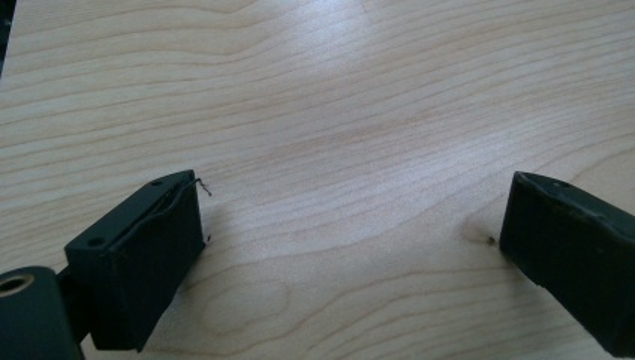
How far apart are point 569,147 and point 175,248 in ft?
0.422

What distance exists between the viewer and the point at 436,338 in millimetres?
88

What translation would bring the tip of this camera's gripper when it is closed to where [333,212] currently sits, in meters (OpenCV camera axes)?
(-0.005, 0.003, -0.010)

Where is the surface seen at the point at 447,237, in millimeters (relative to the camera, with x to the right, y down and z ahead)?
(39, 18, 99)

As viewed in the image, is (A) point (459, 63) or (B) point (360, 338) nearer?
(B) point (360, 338)

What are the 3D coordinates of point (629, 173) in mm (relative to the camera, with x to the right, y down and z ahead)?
(104, -2, 107)

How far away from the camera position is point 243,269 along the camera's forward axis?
97 millimetres

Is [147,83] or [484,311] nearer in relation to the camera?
[484,311]

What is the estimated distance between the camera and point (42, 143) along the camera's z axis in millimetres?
116

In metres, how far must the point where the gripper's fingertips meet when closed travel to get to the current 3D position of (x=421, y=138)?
0.035

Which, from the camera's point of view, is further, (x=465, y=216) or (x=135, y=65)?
(x=135, y=65)

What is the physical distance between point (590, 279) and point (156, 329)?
4.12 inches

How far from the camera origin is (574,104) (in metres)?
0.119

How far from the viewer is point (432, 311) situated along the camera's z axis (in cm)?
9.1

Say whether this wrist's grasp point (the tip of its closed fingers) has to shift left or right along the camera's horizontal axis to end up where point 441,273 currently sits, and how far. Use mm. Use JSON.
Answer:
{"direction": "right", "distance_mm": 26}

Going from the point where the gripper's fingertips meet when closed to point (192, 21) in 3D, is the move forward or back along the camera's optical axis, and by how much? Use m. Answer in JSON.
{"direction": "forward", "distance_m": 0.026}

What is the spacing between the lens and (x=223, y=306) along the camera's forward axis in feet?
0.305

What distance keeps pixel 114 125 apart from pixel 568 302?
144 millimetres

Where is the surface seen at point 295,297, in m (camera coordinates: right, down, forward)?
(-0.006, 0.034, 0.093)

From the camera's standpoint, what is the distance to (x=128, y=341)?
0.062 metres

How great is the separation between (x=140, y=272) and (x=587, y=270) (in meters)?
0.088

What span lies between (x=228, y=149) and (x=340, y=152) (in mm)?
39

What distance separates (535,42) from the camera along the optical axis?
0.435 ft

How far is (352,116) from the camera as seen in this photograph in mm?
118

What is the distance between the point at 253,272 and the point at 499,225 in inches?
3.01
